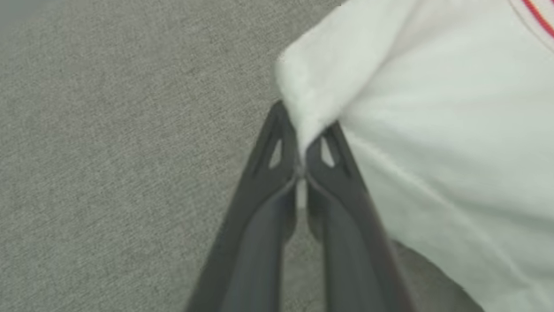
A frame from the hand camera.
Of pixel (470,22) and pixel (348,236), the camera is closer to pixel (348,236).
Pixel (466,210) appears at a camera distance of 12.0 cm.
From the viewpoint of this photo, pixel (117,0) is 24.4 cm away.
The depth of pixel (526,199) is 11.7 cm.
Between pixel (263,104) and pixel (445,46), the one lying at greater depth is pixel (263,104).
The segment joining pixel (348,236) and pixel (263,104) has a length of 12.7 cm.
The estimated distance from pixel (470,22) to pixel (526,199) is 5.7 cm.
